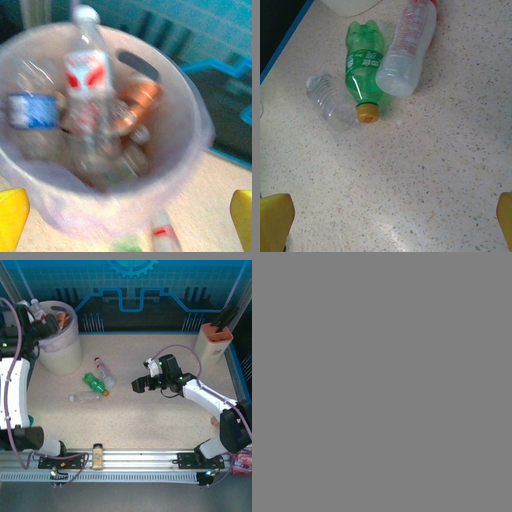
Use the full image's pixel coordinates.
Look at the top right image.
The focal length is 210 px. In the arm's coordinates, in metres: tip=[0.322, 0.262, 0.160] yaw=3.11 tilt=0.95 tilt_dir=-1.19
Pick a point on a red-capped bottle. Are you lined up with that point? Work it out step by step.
Red-capped bottle: at (407, 47)
Spot straight below the gripper: (464, 207)
Offset right in the image ≈ -0.029 m
Offset up in the image ≈ 0.177 m
Image right, in the arm's axes = (cos(yaw), sin(yaw)) = (cos(3.11), sin(3.11)) = (-1.000, 0.032)
Image up, in the arm's axes = (-sin(yaw), cos(yaw)) = (-0.032, -1.000)
Move = offset right · image right + offset up · image up = -0.029 · (-1.000, 0.032) + 0.177 · (-0.032, -1.000) = (0.023, -0.178) m
Goal = tip + move = (0.322, 0.262) + (0.023, -0.178) = (0.345, 0.084) m
Distance to move = √(0.023² + (-0.178)²) = 0.179 m
Lined up (within 0.02 m)? 0.179 ≥ 0.02, so no
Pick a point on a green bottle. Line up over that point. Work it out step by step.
Green bottle: at (364, 73)
Spot straight below the gripper: (464, 207)
Offset right in the image ≈ -0.095 m
Offset up in the image ≈ 0.167 m
Image right, in the arm's axes = (cos(yaw), sin(yaw)) = (cos(3.11), sin(3.11)) = (-1.000, 0.032)
Image up, in the arm's axes = (-sin(yaw), cos(yaw)) = (-0.032, -1.000)
Move = offset right · image right + offset up · image up = -0.095 · (-1.000, 0.032) + 0.167 · (-0.032, -1.000) = (0.090, -0.170) m
Goal = tip + move = (0.322, 0.262) + (0.090, -0.170) = (0.412, 0.092) m
Distance to move = √(0.090² + (-0.170)²) = 0.192 m
Lined up before the move (within 0.02 m)? 0.192 ≥ 0.02, so no
